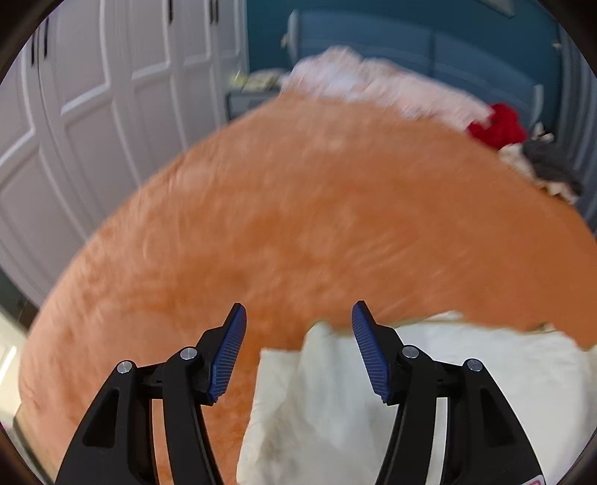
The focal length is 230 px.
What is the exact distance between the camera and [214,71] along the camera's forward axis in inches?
45.80

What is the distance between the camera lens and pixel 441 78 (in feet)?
3.206

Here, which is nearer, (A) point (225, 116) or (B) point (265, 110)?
(B) point (265, 110)

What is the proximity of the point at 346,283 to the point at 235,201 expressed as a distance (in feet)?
0.752

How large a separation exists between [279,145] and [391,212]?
0.335 m

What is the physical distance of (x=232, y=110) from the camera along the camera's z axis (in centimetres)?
147.5

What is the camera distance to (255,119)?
0.719 meters

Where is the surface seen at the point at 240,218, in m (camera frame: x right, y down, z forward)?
(-0.092, -0.051, 0.345)

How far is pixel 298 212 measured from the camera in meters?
0.357

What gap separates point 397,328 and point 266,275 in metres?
0.161

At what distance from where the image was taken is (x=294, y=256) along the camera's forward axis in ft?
0.974

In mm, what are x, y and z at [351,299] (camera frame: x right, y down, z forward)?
(59, 55, 256)

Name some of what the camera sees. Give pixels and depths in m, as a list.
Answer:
- cream-white garment [415,334]: 0.200 m
- orange bed cover [298,223]: 0.339 m

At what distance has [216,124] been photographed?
56.06 inches

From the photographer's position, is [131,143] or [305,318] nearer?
[305,318]

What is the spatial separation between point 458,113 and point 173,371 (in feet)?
4.565

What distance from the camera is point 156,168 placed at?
3.399 ft

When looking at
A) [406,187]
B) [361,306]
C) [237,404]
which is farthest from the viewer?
[406,187]
